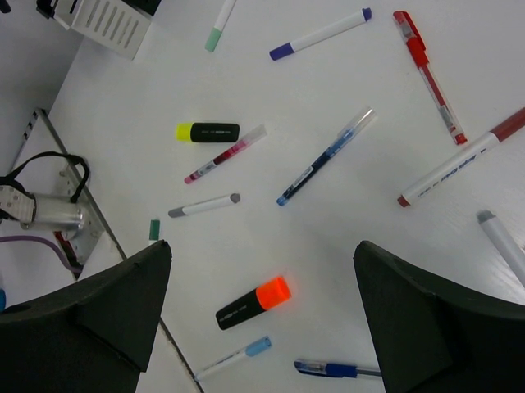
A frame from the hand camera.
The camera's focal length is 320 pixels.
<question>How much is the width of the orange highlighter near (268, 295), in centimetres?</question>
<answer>roughly 2.6cm</answer>
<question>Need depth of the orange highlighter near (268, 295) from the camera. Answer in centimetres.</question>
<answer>roughly 35.1cm</answer>
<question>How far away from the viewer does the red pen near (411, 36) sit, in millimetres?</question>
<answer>roughly 305mm</answer>
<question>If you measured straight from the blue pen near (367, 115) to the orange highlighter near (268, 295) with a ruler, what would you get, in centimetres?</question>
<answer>roughly 21.5cm</answer>
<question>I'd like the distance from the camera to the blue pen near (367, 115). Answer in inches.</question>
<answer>roughly 12.7in</answer>
